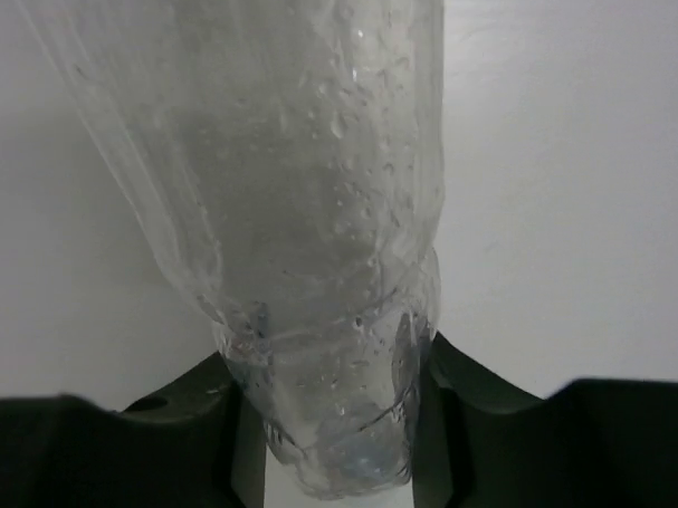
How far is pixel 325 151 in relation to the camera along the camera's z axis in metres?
0.08

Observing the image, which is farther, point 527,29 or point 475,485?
point 527,29

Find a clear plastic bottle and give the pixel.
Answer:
(306,204)

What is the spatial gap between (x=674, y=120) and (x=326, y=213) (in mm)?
149

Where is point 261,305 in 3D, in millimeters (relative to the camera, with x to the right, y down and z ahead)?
(-16, 10, 89)

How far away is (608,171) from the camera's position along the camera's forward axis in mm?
160

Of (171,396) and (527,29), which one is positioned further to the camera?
(527,29)

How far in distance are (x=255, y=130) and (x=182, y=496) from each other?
59 mm

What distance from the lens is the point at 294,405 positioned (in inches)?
4.00

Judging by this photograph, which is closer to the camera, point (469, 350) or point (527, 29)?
point (527, 29)

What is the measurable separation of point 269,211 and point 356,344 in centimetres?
3.5

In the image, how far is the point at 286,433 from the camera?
0.11 metres

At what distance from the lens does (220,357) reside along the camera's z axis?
4.07 inches

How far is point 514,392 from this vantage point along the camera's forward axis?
0.260ft

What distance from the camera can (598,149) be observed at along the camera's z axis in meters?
0.16

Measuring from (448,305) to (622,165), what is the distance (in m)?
0.08

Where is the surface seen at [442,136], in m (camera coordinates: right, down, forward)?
(0.034, -0.039, 0.145)

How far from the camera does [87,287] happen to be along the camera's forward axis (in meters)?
0.15
